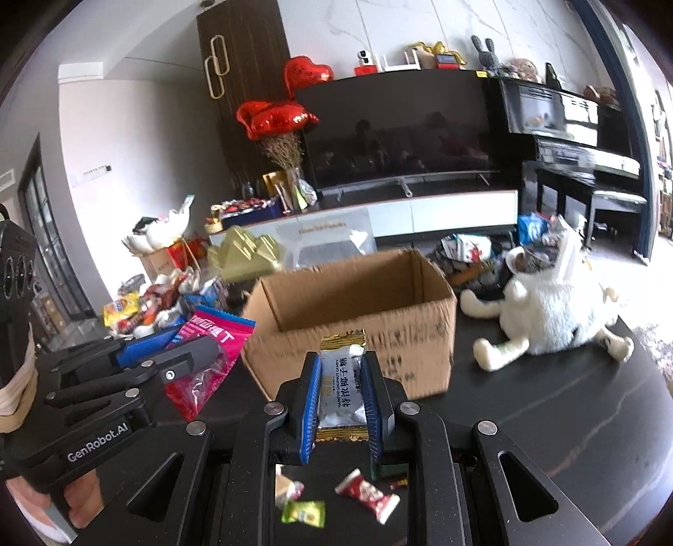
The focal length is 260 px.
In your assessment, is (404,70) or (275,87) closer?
(404,70)

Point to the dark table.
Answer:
(547, 420)

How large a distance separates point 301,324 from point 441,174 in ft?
4.96

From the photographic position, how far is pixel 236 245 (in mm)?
535

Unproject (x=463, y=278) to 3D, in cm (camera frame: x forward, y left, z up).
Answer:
(45.1, -23.1, 2.1)

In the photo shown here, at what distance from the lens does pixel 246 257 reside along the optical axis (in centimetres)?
53.8

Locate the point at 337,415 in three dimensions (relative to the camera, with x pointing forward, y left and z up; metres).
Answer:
(0.103, 0.001, -0.055)

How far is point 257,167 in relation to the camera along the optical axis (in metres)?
1.63

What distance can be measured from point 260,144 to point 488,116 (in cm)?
151.6

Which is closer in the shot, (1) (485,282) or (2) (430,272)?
(2) (430,272)

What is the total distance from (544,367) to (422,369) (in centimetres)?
21.6

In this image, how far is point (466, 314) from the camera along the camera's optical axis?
429 mm

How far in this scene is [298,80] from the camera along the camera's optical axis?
119.6cm

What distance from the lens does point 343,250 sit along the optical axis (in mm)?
541

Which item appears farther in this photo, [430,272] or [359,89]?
[359,89]

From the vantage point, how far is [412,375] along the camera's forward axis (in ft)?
0.91

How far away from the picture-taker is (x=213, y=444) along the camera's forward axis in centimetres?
6.3

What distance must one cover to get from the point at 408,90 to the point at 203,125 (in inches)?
118.28

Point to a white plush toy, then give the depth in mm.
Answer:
[555,311], 270 mm
